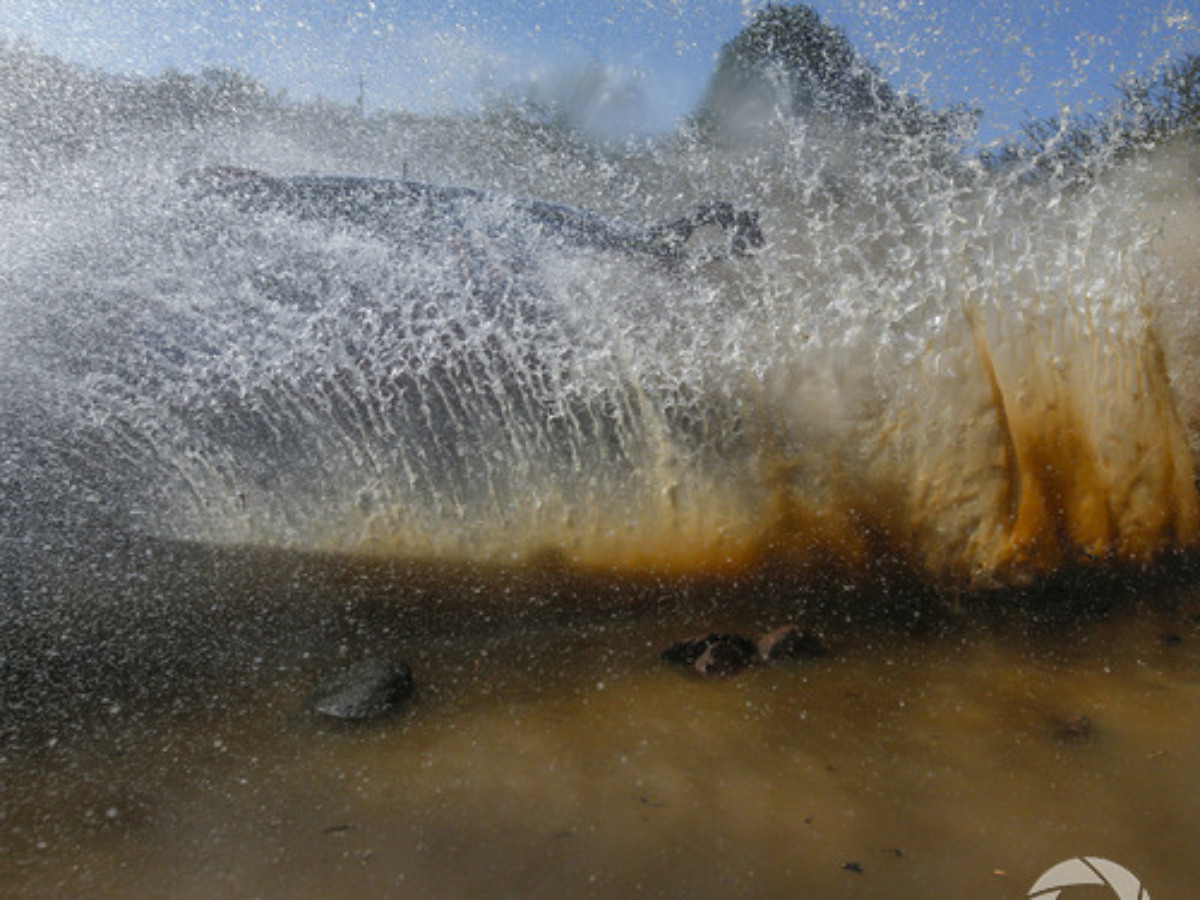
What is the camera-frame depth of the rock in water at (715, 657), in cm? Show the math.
Opposite edges: (660, 657), (759, 653)
Real span across the line of sight ≈ 29.9 cm
Apparent span = √((759 - 660)² + (657 - 653)²) = 99 px
Focal length ≈ 850 px
Distance = focal length × real span / apparent span = 850 × 29.9 / 99 = 256.7 cm
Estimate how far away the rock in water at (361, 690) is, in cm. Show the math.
Opposite edges: (309, 707), (414, 681)
Real span across the line of sight ≈ 30.4 cm
Apparent span = √((414 - 309)² + (707 - 681)²) = 108 px
Distance = focal length × real span / apparent span = 850 × 30.4 / 108 = 239.3 cm
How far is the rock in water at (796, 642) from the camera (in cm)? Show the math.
Opposite edges: (757, 648), (825, 644)
Real span across the line of sight ≈ 20.8 cm
Apparent span = √((825 - 757)² + (648 - 644)²) = 68 px
Distance = focal length × real span / apparent span = 850 × 20.8 / 68 = 260.0 cm
